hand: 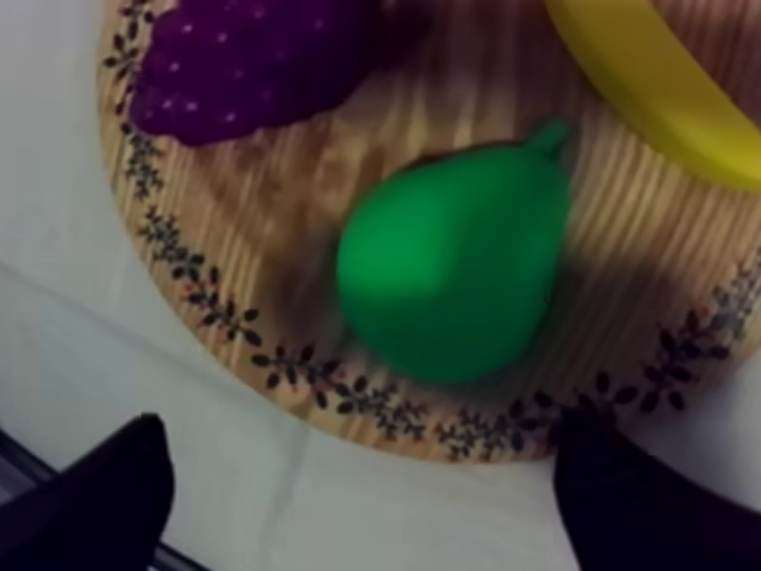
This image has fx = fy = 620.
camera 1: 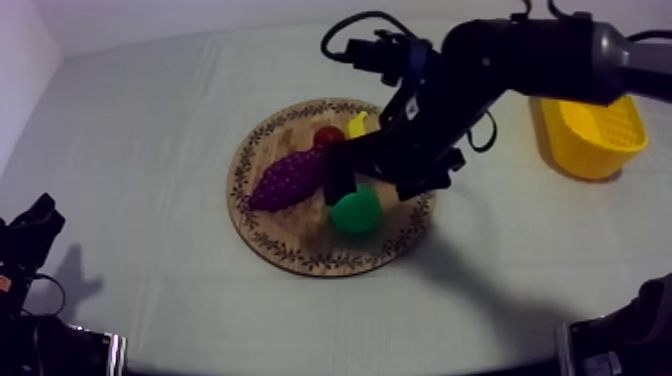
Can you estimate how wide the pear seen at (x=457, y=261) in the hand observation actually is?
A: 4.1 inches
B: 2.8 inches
B
